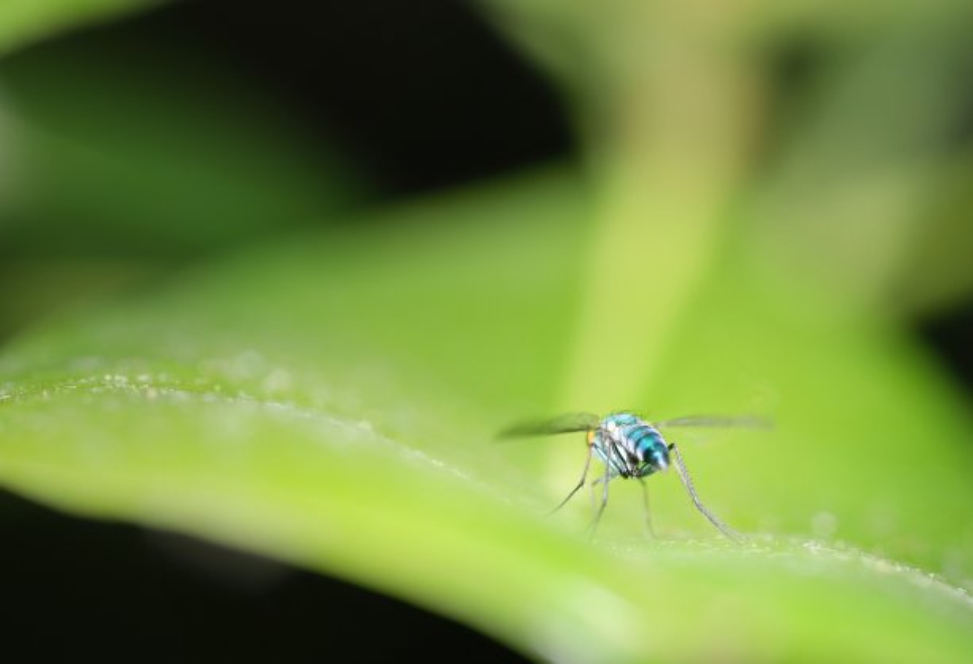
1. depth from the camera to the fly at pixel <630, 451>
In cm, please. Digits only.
8.7
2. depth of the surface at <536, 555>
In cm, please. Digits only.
7.7
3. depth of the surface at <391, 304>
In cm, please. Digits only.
11.7
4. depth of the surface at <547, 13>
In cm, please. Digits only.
12.6
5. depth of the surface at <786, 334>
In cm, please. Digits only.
11.7
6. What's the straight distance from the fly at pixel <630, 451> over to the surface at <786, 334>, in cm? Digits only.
3.2
